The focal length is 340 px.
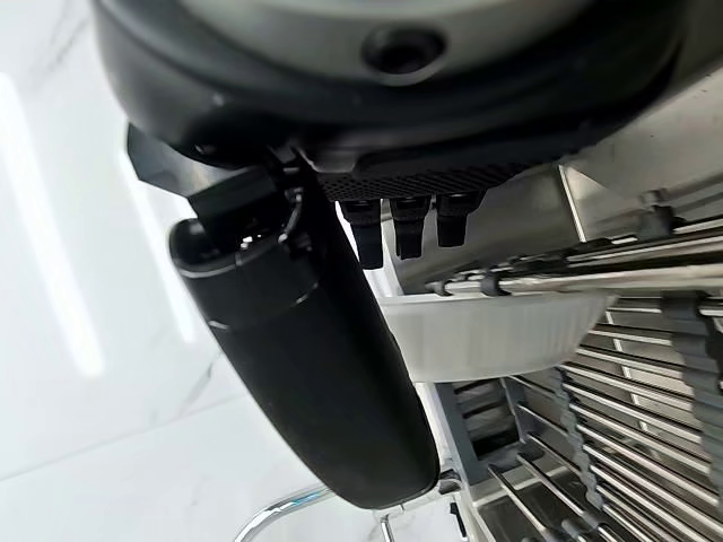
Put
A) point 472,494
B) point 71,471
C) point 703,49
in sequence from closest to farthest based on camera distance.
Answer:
point 703,49
point 472,494
point 71,471

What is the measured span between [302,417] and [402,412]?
0.078 feet

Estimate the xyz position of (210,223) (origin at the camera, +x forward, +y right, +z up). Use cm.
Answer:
(6.2, -2.7, 1.1)

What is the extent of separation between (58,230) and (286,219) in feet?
1.815

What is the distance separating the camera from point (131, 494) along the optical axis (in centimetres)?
45.5

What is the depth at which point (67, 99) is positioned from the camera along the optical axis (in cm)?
45.6

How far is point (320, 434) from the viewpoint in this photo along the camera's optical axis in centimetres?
7.6

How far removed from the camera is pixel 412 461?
85 mm

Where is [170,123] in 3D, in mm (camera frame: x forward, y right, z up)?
(48, -27, 22)

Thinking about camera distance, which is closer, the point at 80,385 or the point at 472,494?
the point at 472,494

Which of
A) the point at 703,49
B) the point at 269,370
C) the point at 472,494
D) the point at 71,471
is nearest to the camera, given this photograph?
the point at 703,49

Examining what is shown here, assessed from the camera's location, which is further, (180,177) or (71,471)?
(71,471)

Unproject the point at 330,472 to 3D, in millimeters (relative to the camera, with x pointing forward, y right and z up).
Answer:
(82, -7, -46)

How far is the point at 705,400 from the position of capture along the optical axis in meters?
0.131

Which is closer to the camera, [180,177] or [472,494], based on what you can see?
[180,177]

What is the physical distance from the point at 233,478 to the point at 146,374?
0.183m

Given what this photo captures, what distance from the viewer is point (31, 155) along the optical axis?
0.450m

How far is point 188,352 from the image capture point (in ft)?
1.516

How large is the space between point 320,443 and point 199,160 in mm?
62

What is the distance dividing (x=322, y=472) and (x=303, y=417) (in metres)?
0.020

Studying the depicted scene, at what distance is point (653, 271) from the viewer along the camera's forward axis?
10.6cm

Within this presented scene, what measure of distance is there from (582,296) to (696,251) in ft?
0.116

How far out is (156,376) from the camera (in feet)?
1.508
